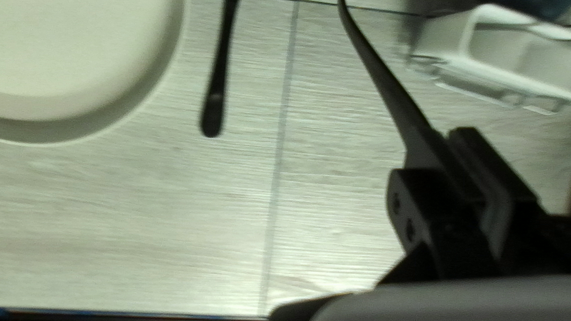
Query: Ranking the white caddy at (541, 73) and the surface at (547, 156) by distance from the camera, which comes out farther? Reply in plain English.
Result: The surface at (547, 156) is further.
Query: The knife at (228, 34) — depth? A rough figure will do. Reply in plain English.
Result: Approximately 18 inches.
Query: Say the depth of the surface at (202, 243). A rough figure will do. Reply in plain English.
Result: 20 inches.
